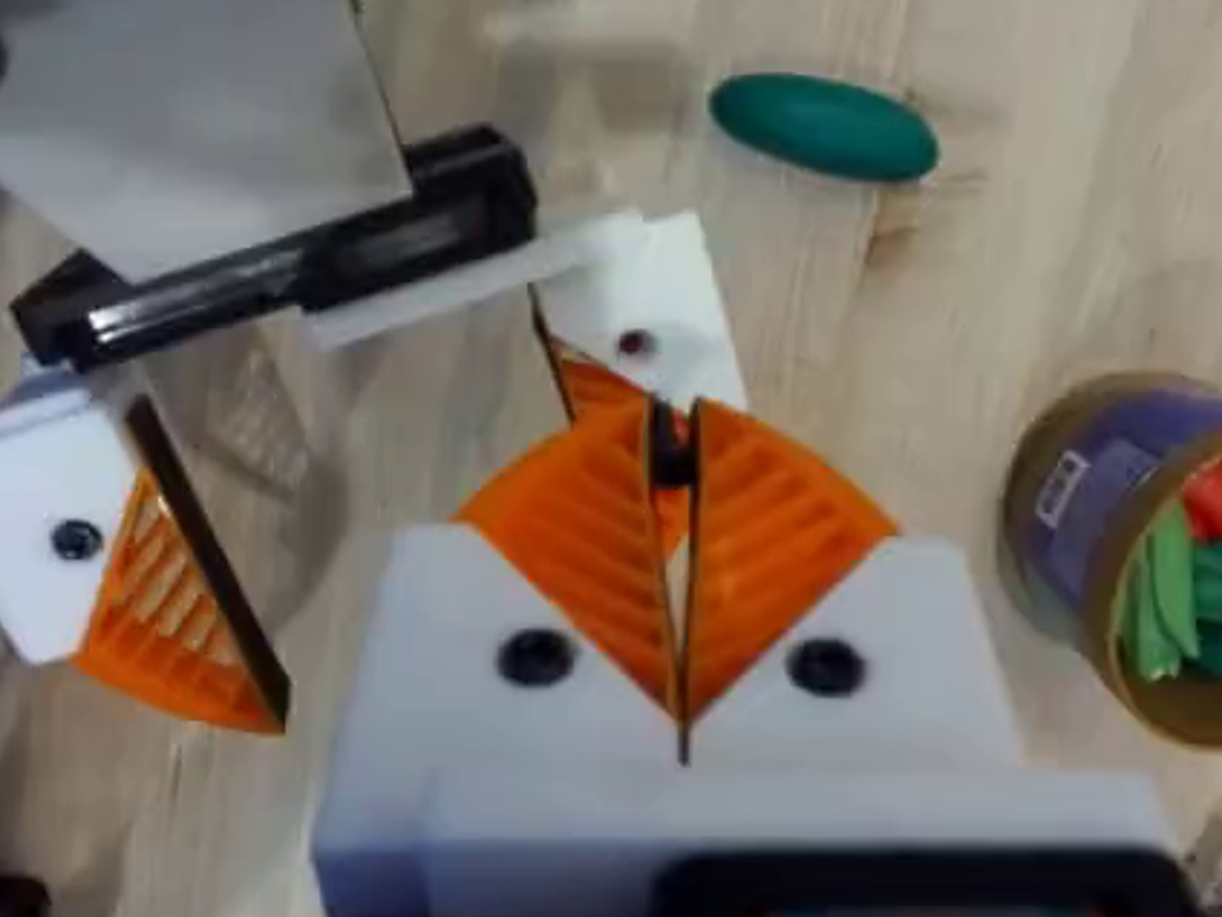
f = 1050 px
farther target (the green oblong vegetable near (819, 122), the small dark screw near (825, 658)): the green oblong vegetable
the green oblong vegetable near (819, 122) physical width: 3.3 cm
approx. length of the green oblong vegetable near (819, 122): 8.9 cm
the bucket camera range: 42.0 cm
